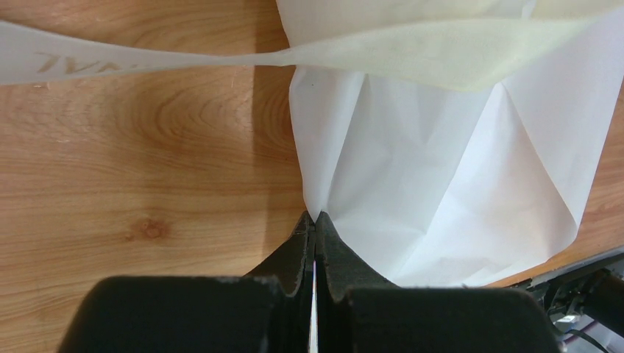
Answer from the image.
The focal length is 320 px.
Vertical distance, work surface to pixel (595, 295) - 2 cm
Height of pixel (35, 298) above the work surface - 0 cm
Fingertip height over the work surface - 2 cm
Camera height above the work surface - 13 cm
